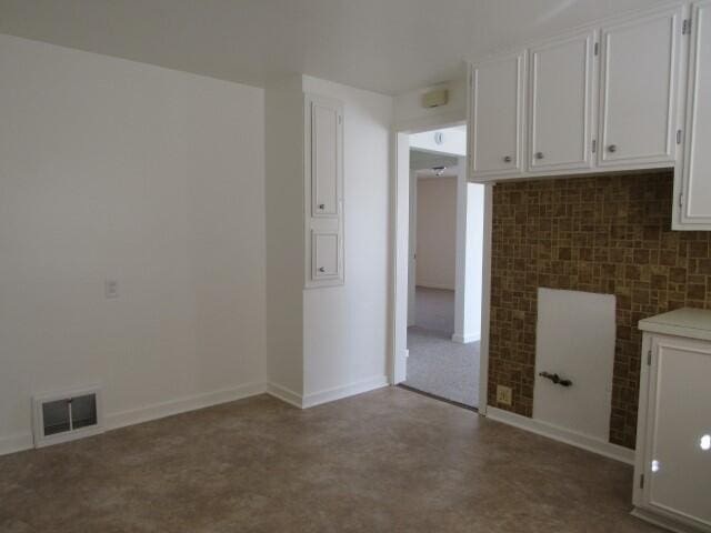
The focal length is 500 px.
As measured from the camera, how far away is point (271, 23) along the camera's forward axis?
2684 mm

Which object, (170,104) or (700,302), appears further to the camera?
(170,104)

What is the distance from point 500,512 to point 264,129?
3.08 meters

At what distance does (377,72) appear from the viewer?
349cm

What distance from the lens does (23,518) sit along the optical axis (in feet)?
7.65

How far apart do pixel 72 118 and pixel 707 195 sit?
137 inches

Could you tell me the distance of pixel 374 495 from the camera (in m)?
2.54

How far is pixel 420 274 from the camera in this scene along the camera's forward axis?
11.4 meters

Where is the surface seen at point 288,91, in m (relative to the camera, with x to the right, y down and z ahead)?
(-0.50, -1.29, 3.70)

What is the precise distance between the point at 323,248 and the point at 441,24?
66.9 inches

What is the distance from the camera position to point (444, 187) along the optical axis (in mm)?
10914

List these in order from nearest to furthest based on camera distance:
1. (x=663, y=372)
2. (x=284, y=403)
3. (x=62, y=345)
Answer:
1. (x=663, y=372)
2. (x=62, y=345)
3. (x=284, y=403)

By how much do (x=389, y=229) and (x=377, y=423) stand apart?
159 cm

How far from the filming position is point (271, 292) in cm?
399

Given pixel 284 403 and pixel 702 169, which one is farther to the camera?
pixel 284 403

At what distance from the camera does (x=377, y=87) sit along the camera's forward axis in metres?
3.85

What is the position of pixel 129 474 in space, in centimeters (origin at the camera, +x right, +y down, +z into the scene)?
(-123, 114, 274)

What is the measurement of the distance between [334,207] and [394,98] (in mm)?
1098

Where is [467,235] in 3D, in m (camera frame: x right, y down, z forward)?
(1.32, -0.36, 5.93)

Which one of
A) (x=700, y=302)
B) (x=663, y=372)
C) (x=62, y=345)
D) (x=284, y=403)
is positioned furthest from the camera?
(x=284, y=403)

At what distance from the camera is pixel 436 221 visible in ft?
36.6

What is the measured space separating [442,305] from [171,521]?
6.67 metres
